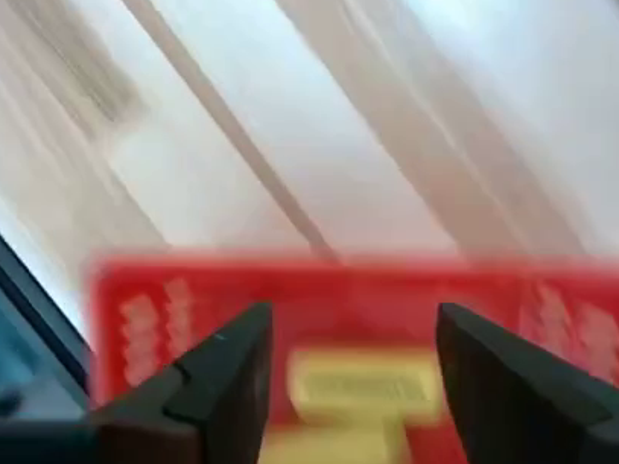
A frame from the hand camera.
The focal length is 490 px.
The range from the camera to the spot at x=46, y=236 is 20 cm.
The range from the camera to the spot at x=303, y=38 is 18 cm.
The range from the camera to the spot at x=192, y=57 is 18 cm.
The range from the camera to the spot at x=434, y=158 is 18 cm.
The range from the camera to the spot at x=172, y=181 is 19 cm.
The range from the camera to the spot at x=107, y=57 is 18 cm.
